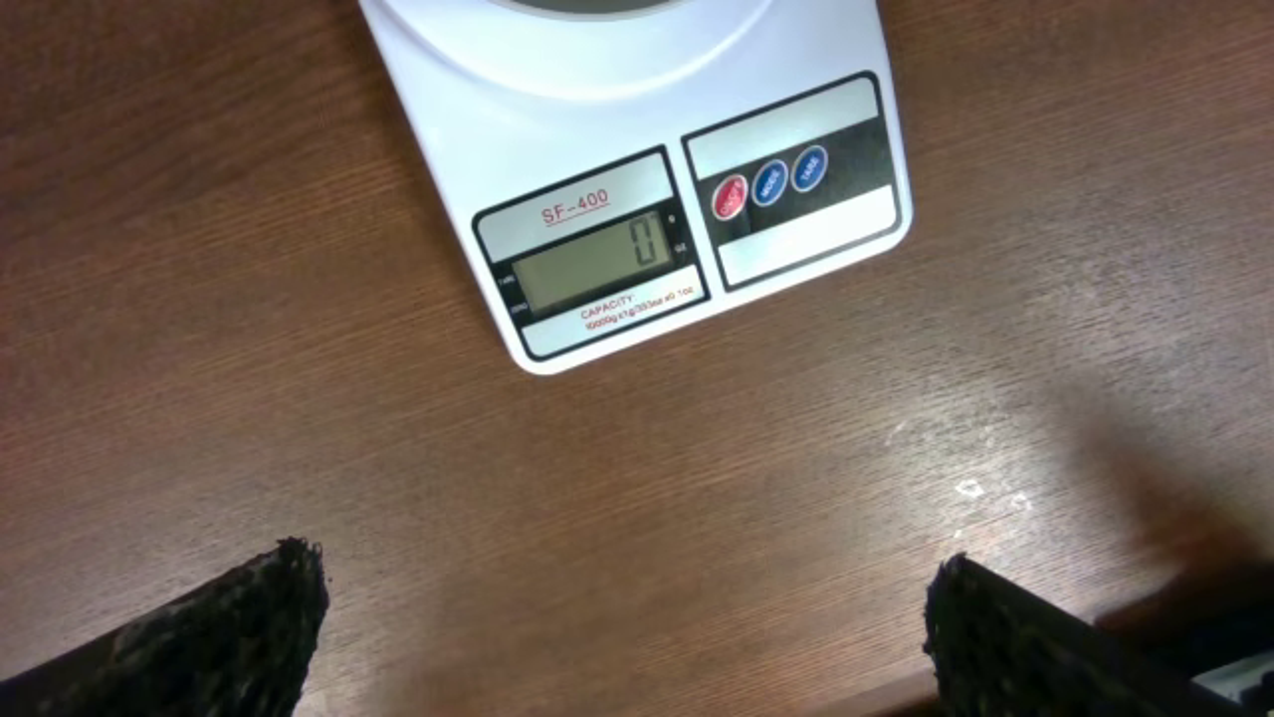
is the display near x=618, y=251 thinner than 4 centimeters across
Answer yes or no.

Yes

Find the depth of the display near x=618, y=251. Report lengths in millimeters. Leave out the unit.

221

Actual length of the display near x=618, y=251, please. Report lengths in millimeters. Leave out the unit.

52

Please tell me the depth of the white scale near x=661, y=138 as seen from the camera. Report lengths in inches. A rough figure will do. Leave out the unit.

8

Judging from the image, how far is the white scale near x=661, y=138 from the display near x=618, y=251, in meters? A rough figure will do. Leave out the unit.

0.04

